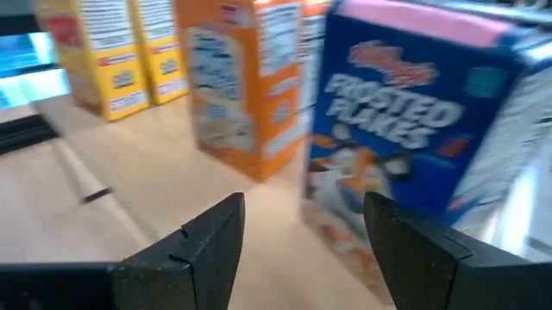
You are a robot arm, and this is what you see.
### Estimate how far from the lens pixel (472,113) is. Give it in meters. Tell me briefly.
Seen from the camera, pixel (472,113) lies at a depth of 0.078 m.

### How far into the scene is pixel (51,297), counting from the camera? Give it in meters. Tell me briefly.
Pixel (51,297) appears at a camera distance of 0.036 m.

### Which one is closer to the lens, pixel (300,132) or pixel (391,273), in this image? Tell me briefly.
Pixel (300,132) and pixel (391,273) differ in depth, and the closer of them is pixel (391,273).

### How far is pixel (310,34) from where the picture was taken? Give it in meters. Tell me briefly.
From where the picture was taken, pixel (310,34) is about 0.189 m away.

### Looking at this photo, would you say pixel (361,207) is nearer to the camera than pixel (44,245)? Write 1 for yes and 0 for no.
1

